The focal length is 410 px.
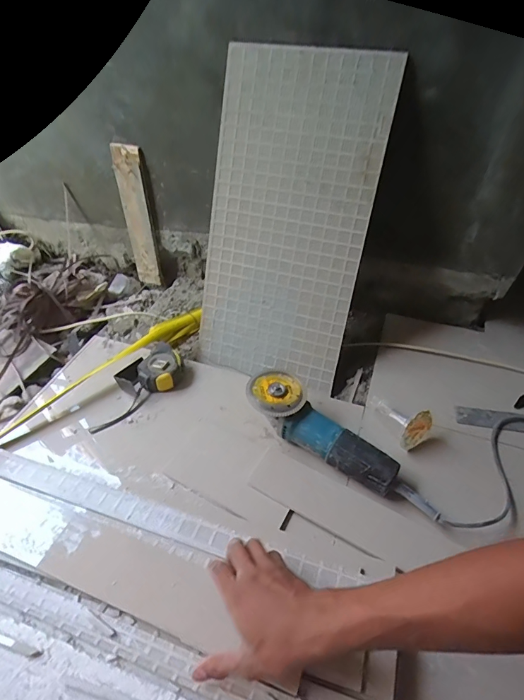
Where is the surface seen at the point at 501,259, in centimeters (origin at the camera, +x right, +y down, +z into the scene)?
(45.5, -17.1, 78.2)

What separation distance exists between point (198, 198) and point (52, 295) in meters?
0.425

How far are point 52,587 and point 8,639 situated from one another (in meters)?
0.067

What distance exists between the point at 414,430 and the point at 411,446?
3.5 cm

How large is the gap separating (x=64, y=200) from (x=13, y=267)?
228 millimetres

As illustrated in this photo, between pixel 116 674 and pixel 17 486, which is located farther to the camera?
pixel 17 486

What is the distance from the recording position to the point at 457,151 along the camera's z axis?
67.8 cm

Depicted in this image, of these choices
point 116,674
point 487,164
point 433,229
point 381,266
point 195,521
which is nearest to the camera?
point 116,674

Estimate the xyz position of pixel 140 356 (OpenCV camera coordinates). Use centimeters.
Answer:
(-24.3, 1.3, 82.4)

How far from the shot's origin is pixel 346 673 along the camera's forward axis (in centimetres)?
44.1

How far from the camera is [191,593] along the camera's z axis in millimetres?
491

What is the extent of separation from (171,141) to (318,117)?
0.321 metres

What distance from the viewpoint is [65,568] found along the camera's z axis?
50.4 centimetres

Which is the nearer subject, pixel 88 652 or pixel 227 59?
pixel 88 652

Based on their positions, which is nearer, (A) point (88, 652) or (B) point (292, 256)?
(A) point (88, 652)

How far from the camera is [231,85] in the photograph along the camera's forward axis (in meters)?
0.715

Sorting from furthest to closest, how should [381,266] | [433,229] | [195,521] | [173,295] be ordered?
1. [173,295]
2. [381,266]
3. [433,229]
4. [195,521]

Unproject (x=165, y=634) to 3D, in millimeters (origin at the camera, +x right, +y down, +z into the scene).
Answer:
(-109, 322, 465)

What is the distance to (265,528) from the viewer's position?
22.87 inches

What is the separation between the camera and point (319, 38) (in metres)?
0.648

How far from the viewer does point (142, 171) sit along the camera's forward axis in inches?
36.25

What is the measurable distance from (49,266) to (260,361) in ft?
2.323

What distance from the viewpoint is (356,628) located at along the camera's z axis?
0.364 meters
